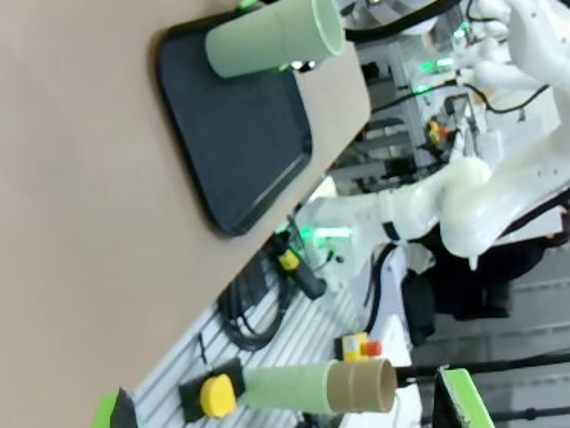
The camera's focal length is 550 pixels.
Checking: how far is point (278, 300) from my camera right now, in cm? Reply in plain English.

In camera coordinates, point (278, 300) has a depth of 105.6 cm.

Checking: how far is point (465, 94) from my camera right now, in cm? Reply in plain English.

In camera coordinates, point (465, 94) has a depth of 291.4 cm.

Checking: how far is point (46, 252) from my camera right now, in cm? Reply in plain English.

In camera coordinates, point (46, 252) has a depth of 42.8 cm.

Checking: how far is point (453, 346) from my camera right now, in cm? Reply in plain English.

In camera coordinates, point (453, 346) has a depth of 432.7 cm.

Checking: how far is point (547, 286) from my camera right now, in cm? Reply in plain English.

In camera coordinates, point (547, 286) has a depth of 446.9 cm.

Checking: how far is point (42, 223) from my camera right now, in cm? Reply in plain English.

In camera coordinates, point (42, 223) has a depth of 42.8 cm.

